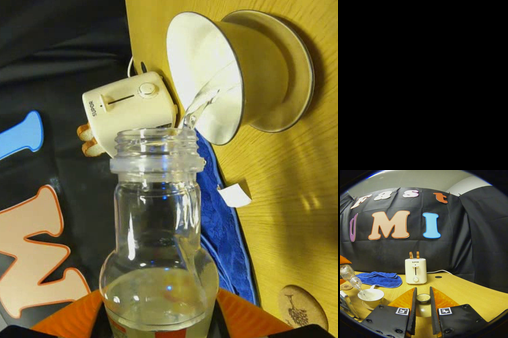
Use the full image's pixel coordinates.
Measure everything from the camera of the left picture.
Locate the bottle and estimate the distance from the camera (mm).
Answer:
(157, 248), 86 mm

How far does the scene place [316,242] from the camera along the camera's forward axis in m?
0.122

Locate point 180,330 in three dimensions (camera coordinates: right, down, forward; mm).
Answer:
(6, 83, 72)

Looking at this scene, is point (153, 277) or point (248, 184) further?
point (248, 184)

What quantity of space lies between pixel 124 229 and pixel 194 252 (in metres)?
0.034

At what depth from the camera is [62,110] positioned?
1.633 ft

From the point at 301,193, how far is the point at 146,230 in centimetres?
11.6

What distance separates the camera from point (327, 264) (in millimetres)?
110

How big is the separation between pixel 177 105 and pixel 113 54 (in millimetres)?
293

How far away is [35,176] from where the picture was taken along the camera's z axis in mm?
499

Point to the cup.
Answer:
[232,76]

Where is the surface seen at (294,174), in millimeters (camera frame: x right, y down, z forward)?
(91, 1, 137)

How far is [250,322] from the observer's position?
7.6 centimetres

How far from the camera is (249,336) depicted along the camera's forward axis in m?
0.063

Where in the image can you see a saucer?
[293, 70]

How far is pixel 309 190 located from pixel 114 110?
0.298 m

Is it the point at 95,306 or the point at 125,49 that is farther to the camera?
the point at 125,49

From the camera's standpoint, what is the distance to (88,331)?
6.7 cm

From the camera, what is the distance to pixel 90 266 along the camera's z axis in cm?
44.2

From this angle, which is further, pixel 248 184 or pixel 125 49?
pixel 125 49
